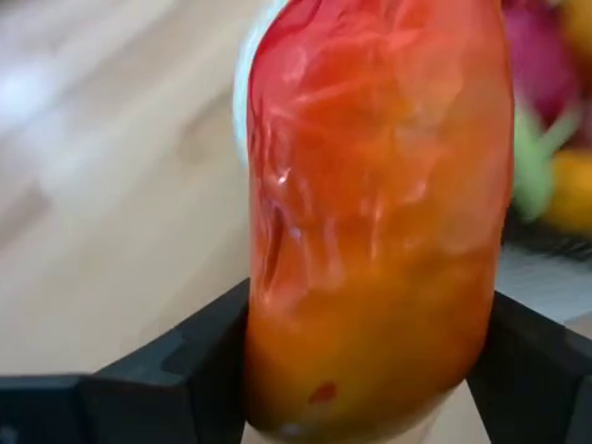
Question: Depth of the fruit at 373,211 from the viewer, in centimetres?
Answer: 6.4 centimetres

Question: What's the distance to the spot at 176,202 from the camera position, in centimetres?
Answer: 30.4 centimetres

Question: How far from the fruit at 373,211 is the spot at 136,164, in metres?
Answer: 0.289 metres

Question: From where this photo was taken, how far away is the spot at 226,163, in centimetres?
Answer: 32.2 centimetres

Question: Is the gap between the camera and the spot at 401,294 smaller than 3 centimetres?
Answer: no

